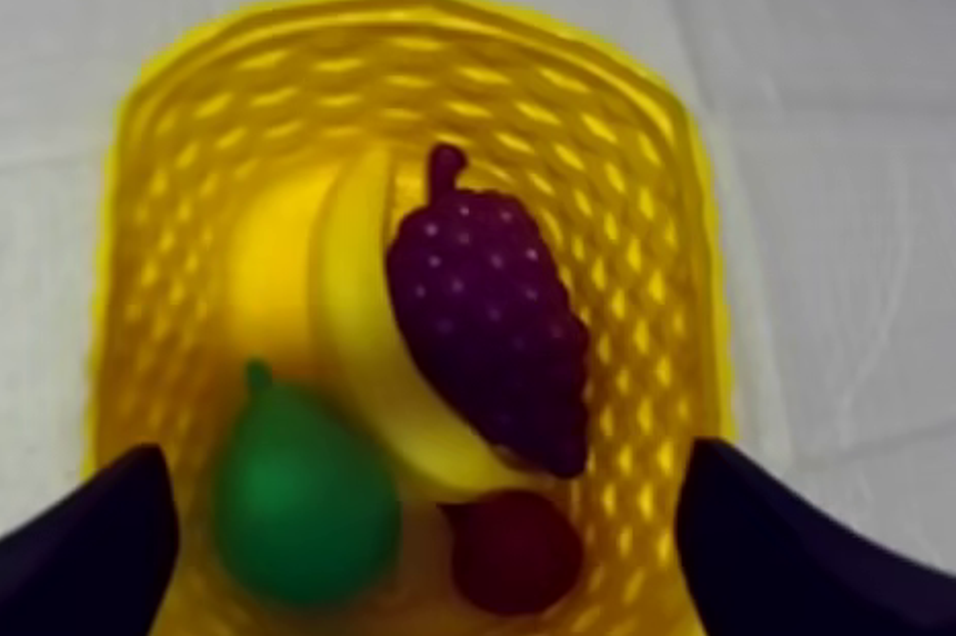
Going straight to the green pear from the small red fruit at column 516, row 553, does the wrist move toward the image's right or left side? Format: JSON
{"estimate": "left"}
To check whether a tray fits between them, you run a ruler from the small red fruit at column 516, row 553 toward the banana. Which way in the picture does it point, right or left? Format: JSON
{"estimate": "left"}
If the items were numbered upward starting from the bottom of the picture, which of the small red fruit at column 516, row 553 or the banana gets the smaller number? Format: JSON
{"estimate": "the small red fruit"}
